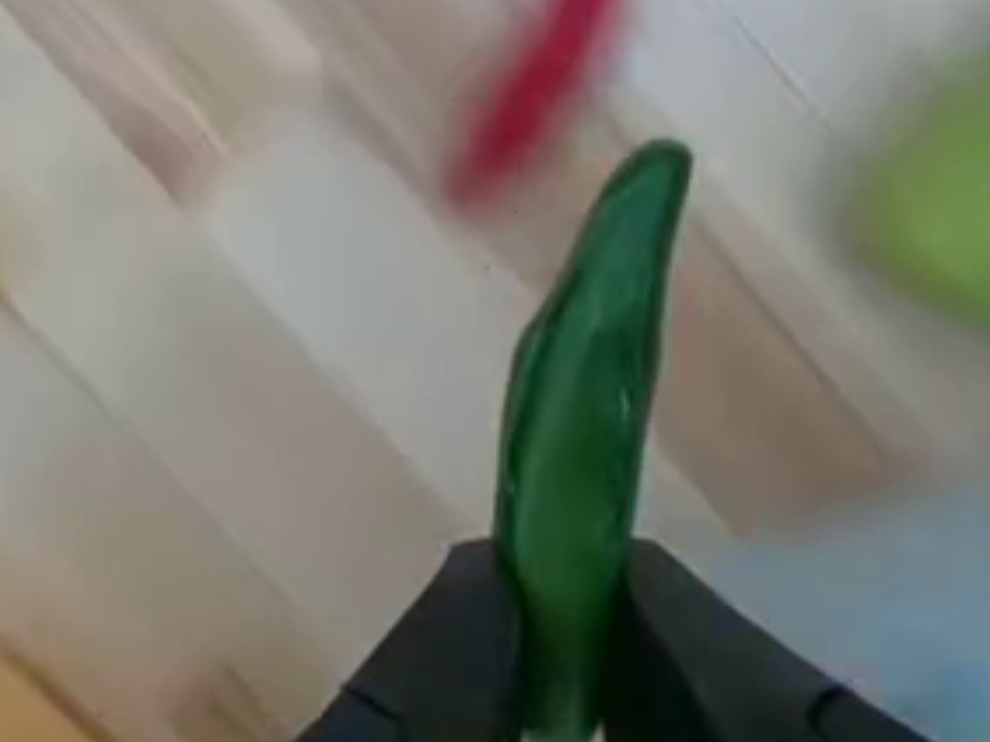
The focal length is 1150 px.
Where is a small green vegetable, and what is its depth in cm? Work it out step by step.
Location: (585, 362)
Endpoints: (503, 461), (637, 483)
Size in pixels = √((637 − 503)² + (483 − 461)²) = 136 px
Actual size ≈ 1.1 cm
Depth = focal length × actual size ÷ size in pixels = 1150 × 1.1 ÷ 136 = 9.3 cm
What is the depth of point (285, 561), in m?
0.257
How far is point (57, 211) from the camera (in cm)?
24.4
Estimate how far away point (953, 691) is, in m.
0.244
